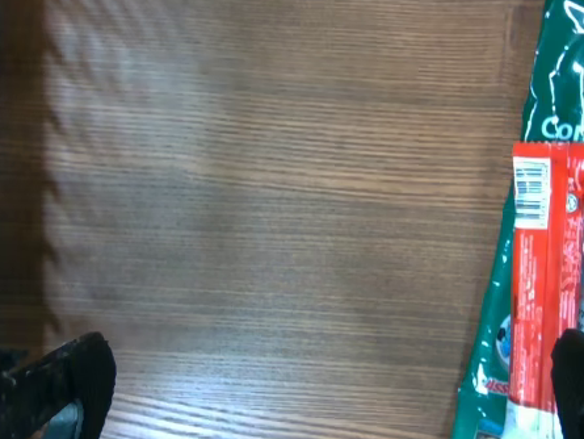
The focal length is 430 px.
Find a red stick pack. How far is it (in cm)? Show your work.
Location: (551, 270)
Edge pixels: (511, 290), (578, 291)
Size in the image = √((578 − 511)² + (291 − 290)²) = 67 px
Actual size ≈ 2.8 cm
Distance = focal length × actual size ÷ size in the image = 430 × 2.8 ÷ 67 = 18.0 cm
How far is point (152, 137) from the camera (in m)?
0.226
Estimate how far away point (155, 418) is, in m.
0.236
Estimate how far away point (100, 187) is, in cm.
23.1
